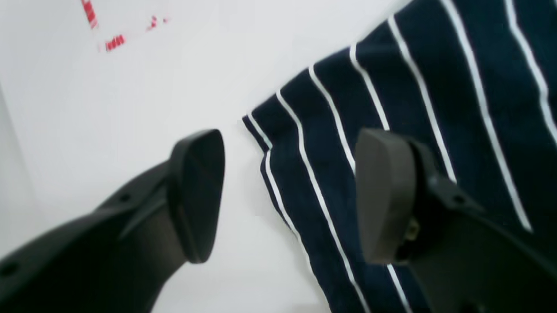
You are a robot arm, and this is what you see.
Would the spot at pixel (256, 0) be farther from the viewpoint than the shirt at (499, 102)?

yes

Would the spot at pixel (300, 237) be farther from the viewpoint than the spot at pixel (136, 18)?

no

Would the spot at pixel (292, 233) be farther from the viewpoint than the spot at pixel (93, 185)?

no

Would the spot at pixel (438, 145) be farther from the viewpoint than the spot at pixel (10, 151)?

no

